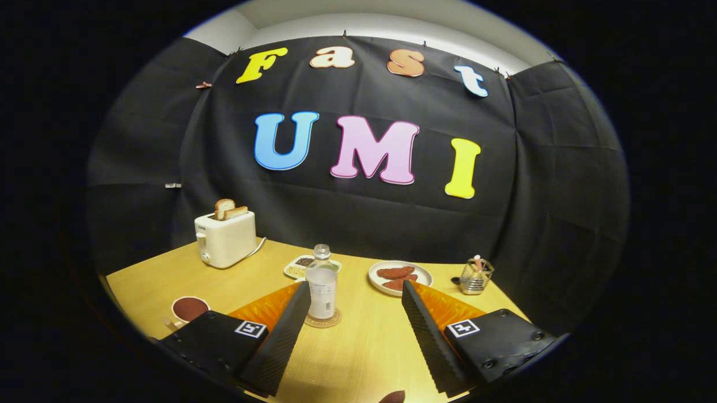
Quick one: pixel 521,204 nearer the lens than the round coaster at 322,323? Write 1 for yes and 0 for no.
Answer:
0
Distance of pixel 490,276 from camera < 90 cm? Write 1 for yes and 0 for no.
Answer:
1
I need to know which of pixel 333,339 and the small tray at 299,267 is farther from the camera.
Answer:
the small tray at 299,267
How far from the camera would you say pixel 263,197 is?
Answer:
80.1 cm
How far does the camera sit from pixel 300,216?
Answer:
80.0 cm
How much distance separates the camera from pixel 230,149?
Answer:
78.8 cm
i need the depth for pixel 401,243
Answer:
78.6 cm
